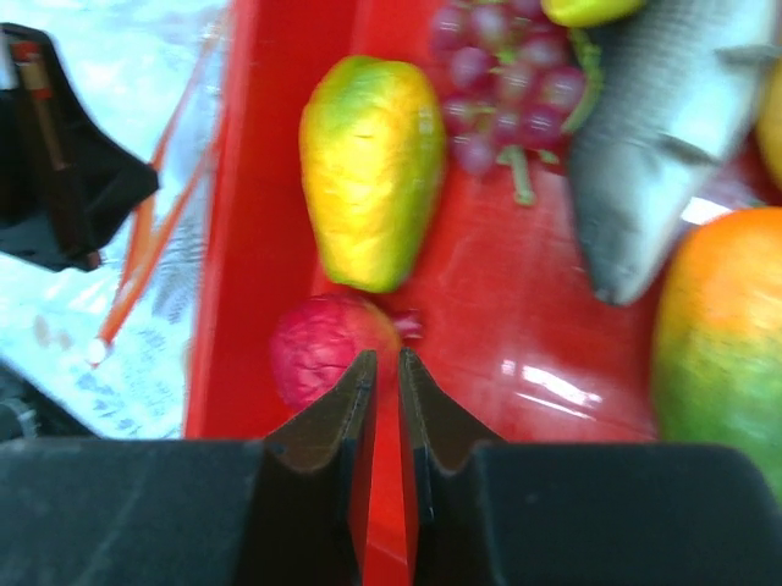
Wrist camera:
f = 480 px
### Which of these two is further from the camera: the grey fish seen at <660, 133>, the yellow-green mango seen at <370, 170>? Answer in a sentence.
For the grey fish seen at <660, 133> versus the yellow-green mango seen at <370, 170>, the deeper object is the yellow-green mango.

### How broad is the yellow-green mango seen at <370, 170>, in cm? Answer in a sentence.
Measured across, the yellow-green mango seen at <370, 170> comes to 6.6 centimeters.

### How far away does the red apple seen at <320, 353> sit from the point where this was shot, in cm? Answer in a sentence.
The red apple seen at <320, 353> is at a depth of 21.9 centimeters.

